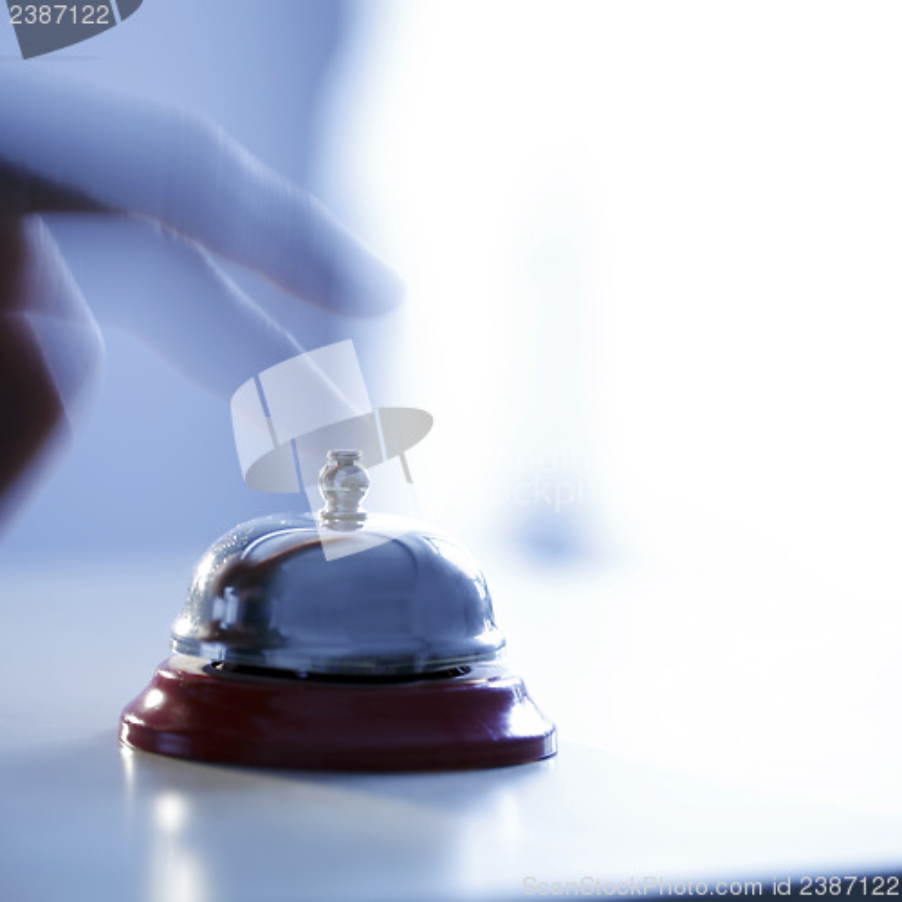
> From this photo, how wide is the silver bell dome located at (340, 592)?
59 mm.
> Report the longest visible dimension of the red wooden base located at (336, 720).
83 mm.
> distance from camera to the red wooden base located at (336, 720)?
362 mm.
> the depth at the silver bell dome located at (340, 592)?
369 mm.
